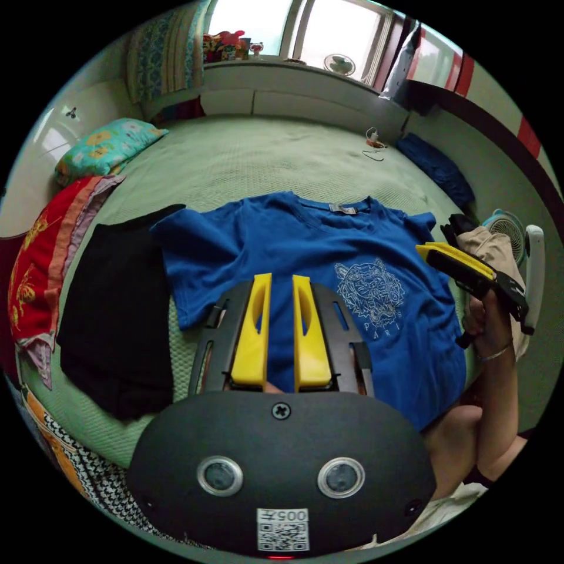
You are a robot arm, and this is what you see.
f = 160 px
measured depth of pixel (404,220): 15.3 inches.
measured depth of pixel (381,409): 1.8 inches.
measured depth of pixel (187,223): 9.2 inches.
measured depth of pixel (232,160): 16.4 inches.
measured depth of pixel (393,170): 25.2 inches.
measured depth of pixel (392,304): 11.3 inches.
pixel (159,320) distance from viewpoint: 8.2 inches.
